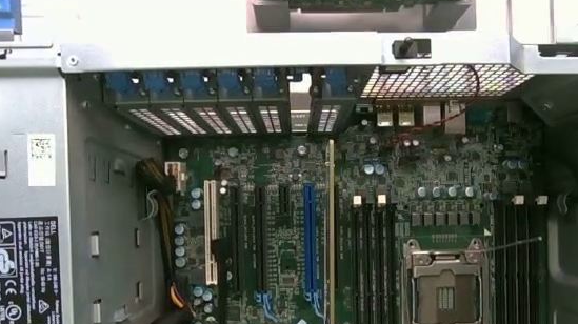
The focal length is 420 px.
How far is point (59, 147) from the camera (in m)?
0.20
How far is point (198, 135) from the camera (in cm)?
34.7
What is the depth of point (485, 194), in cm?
35.8
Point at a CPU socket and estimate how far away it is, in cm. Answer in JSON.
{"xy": [445, 284], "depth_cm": 35.5}
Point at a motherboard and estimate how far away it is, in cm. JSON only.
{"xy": [424, 219], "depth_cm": 35.0}
